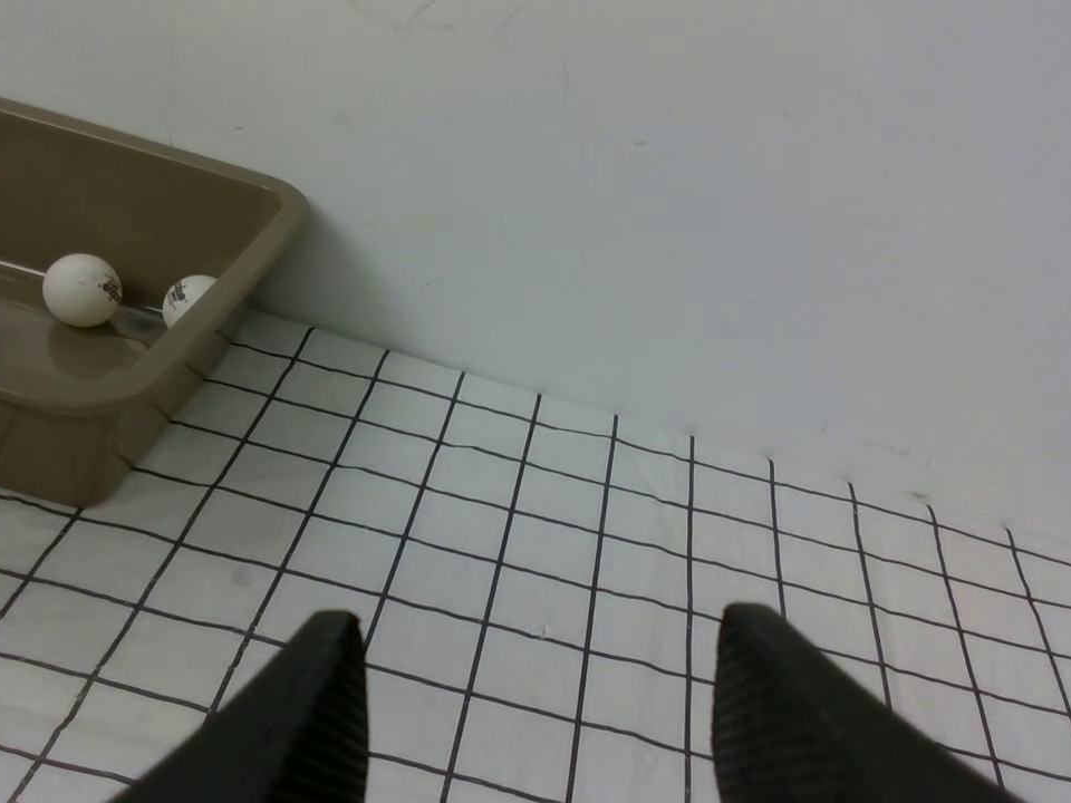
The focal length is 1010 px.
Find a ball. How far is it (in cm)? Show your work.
Position in the image: (79, 282)
Edge pixels: (82, 254), (82, 327)
Size in pixels = 327 - 254 = 73 px
Physical size ≈ 3.9 cm
Depth = focal length · physical size / size in pixels = 1010 · 3.9 / 73 = 54.0 cm
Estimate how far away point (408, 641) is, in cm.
44.1
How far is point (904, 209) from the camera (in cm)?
50.5
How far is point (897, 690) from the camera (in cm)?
48.0
